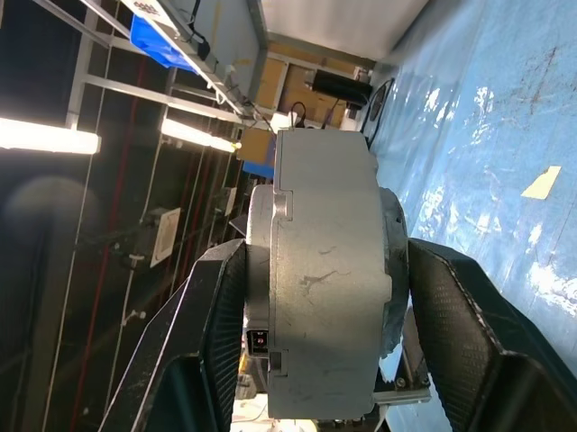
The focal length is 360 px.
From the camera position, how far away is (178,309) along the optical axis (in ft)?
0.229

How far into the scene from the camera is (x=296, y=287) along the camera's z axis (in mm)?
81

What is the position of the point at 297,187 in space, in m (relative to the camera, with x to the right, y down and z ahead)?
(0.004, -0.008, 0.092)

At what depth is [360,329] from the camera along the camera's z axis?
0.080 metres

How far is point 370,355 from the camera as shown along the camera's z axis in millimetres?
82

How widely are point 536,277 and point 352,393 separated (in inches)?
8.18

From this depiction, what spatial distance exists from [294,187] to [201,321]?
0.042 metres

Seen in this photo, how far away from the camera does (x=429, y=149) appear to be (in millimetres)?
500

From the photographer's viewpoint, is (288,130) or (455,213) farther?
(455,213)

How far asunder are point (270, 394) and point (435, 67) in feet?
2.130

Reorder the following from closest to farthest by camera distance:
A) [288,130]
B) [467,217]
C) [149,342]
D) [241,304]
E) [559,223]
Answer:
[149,342]
[241,304]
[288,130]
[559,223]
[467,217]

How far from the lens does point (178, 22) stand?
1.635ft

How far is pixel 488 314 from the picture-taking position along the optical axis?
64mm

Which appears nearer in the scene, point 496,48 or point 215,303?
point 215,303

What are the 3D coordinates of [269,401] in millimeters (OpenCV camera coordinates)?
(-4, 46, 89)

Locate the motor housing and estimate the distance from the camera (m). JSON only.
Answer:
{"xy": [325, 270], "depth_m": 0.082}

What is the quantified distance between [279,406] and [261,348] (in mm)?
15

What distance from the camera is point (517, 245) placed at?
0.260 metres
